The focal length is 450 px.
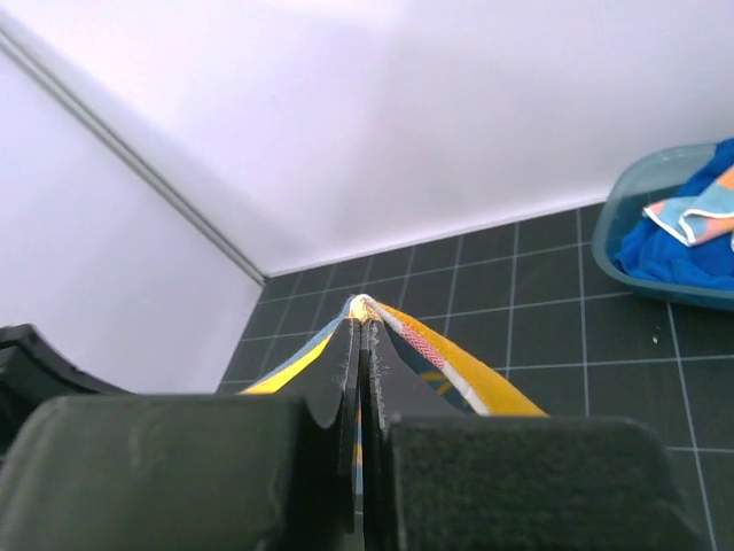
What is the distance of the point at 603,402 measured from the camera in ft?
1.805

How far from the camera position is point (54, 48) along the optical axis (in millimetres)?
798

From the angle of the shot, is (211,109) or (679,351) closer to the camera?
(679,351)

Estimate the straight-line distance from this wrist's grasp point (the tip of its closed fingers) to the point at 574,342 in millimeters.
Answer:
554

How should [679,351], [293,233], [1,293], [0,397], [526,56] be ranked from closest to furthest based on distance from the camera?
[0,397] < [679,351] < [526,56] < [1,293] < [293,233]

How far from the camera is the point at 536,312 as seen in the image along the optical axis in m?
0.680

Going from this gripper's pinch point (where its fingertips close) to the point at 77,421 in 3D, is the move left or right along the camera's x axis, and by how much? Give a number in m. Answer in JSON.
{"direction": "left", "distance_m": 0.019}

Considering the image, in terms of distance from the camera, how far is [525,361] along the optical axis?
0.641m

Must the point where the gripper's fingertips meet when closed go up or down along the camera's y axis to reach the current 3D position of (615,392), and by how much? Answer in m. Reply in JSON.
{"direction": "down", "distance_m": 0.127}

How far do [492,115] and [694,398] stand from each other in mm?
469

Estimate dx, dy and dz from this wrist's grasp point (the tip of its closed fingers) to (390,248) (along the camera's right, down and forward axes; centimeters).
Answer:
(4.9, -7.5, 82.0)

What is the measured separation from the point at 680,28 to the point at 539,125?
201mm

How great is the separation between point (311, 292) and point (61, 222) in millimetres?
505

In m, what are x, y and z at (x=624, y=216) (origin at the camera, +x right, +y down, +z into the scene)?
(0.365, -0.084, 0.636)

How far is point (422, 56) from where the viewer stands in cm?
65.5

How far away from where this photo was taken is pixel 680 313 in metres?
0.566

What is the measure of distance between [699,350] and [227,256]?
97.4 cm

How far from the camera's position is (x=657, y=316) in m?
0.579

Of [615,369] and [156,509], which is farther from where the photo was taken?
[615,369]

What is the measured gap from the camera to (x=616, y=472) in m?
0.031

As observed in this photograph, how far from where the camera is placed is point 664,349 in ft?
1.806

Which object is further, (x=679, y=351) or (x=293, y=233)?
(x=293, y=233)

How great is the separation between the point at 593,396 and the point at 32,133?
1.016 m

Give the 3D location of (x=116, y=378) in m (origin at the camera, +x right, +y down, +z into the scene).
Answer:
(-0.493, 0.201, 0.869)

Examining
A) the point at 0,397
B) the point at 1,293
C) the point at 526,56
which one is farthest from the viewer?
the point at 1,293

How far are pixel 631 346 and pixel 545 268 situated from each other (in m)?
0.188

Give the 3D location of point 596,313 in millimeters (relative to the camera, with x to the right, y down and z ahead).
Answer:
(320, 55, 627)
